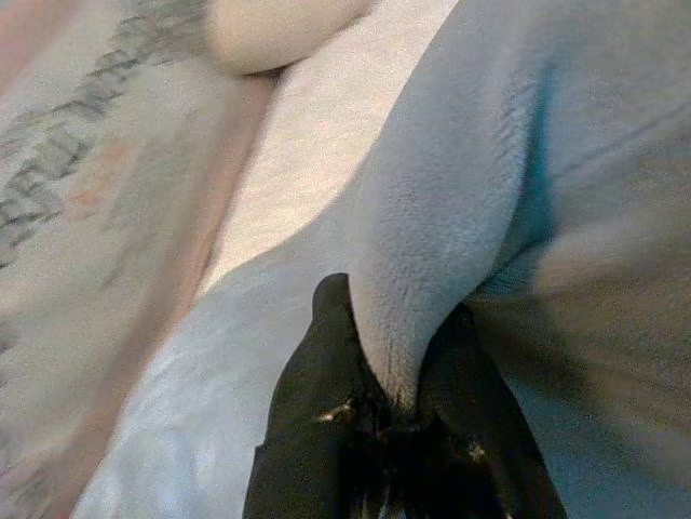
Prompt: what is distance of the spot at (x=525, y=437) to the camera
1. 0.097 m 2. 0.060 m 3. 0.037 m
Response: 2

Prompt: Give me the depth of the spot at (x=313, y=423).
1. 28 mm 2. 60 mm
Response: 2

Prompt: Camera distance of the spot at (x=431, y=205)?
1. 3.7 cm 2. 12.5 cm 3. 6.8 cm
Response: 3

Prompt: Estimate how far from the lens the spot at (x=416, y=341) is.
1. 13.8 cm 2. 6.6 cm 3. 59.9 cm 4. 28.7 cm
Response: 2

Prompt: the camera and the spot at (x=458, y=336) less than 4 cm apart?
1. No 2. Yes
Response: 1

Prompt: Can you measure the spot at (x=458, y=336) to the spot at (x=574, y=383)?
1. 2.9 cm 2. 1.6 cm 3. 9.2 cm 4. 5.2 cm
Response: 1

